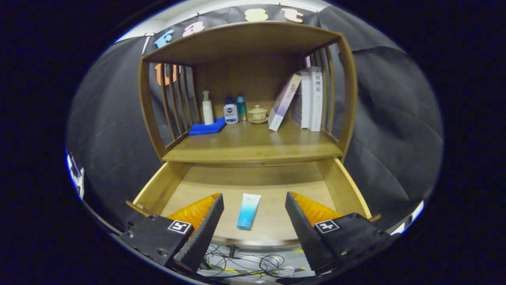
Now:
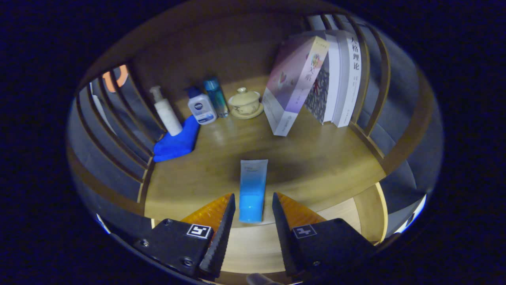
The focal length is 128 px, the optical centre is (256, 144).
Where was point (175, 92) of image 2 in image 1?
[217, 99]
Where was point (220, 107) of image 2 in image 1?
[242, 115]
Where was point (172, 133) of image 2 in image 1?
[206, 123]
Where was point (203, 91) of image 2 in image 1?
[234, 102]
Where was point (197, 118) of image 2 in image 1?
[226, 118]
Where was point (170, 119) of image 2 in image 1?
[209, 113]
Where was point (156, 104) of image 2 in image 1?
[203, 102]
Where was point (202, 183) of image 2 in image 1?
[219, 143]
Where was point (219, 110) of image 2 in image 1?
[240, 117]
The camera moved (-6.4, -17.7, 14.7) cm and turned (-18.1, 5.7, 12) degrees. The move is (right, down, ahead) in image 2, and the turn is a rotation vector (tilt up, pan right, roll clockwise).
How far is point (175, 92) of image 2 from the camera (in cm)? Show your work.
In image 1: (217, 99)
Lens distortion: too large to triangulate
Estimated depth ≈ 27.8 cm
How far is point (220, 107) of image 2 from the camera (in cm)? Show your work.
In image 1: (242, 115)
Lens distortion: too large to triangulate
Estimated depth ≈ 33.9 cm
